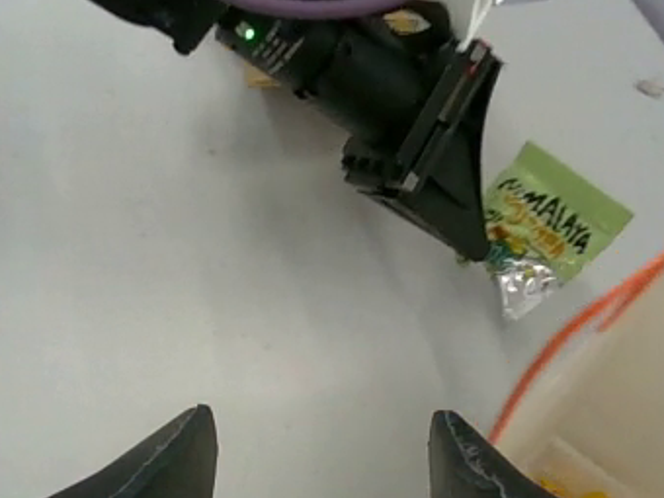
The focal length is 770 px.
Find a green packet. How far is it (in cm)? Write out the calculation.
Position in the image: (551, 219)
Edges: (497, 280), (581, 177)
Span in pixels = √((581 - 497)² + (280 - 177)²) = 133 px
Real span ≈ 8.8 cm
Depth = focal length × real span / span in pixels = 770 × 8.8 / 133 = 50.9 cm
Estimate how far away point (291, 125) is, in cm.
69.3
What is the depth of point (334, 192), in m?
0.66
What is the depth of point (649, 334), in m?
0.37
